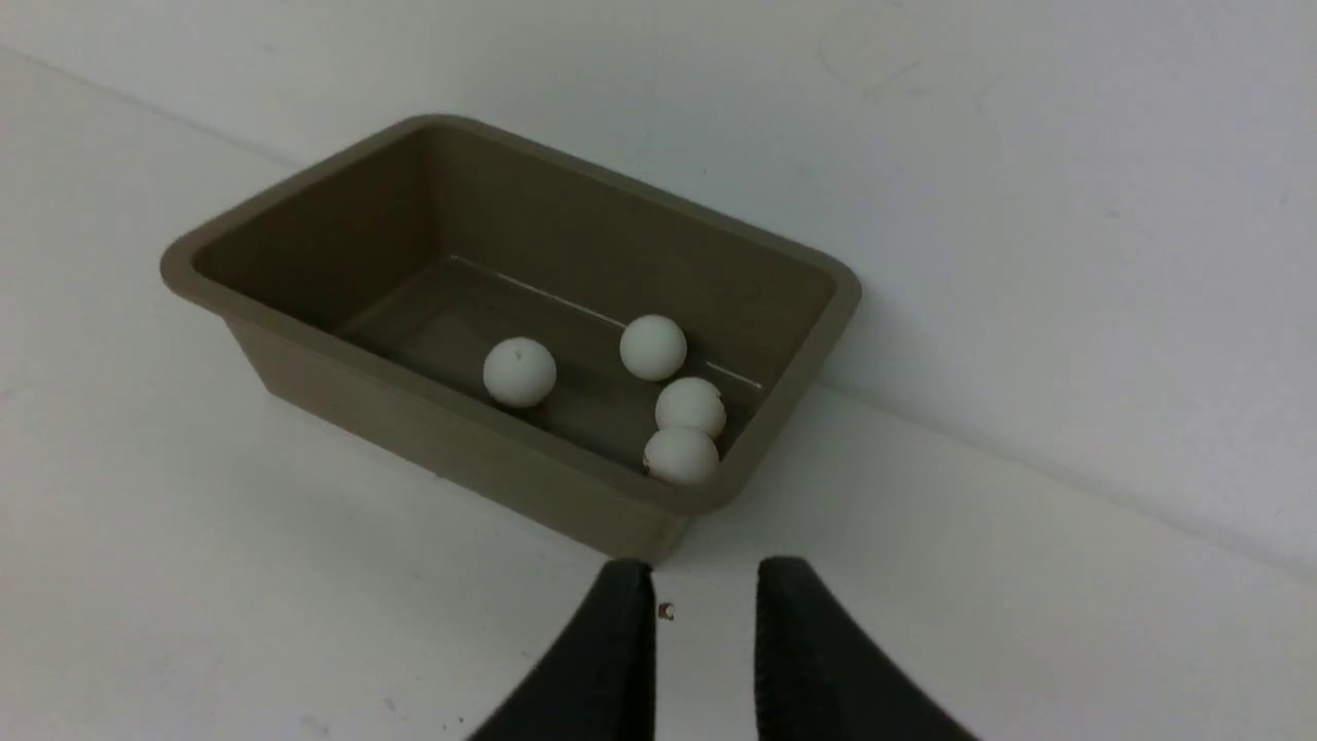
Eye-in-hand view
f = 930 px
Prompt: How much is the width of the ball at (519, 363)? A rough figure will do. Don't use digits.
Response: four centimetres

